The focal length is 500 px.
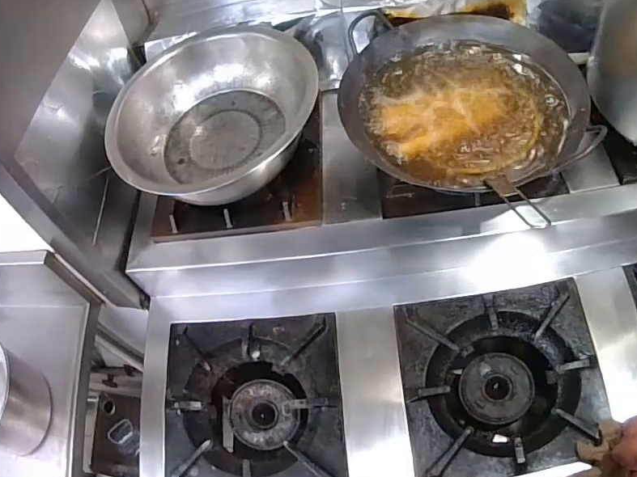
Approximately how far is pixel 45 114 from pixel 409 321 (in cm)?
64.1

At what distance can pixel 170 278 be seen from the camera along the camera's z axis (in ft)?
3.16

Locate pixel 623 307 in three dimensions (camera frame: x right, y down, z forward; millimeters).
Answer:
(493, 134, 710)

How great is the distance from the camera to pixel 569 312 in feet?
2.40

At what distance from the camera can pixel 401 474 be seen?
673 mm

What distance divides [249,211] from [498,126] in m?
0.43

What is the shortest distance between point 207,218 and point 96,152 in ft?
0.74

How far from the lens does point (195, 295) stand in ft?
3.14

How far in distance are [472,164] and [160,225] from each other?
534mm

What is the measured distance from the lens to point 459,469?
66.0 centimetres

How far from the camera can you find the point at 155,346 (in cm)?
85.8

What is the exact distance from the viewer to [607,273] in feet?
2.45

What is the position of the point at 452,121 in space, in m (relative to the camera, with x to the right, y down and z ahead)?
(0.208, -0.182, 0.745)

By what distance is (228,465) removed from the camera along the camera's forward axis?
739 mm

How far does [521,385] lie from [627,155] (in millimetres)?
437

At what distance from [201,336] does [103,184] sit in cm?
30.8

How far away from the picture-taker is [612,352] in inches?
26.78

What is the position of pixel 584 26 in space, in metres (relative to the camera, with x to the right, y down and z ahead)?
(0.554, -0.442, 0.873)
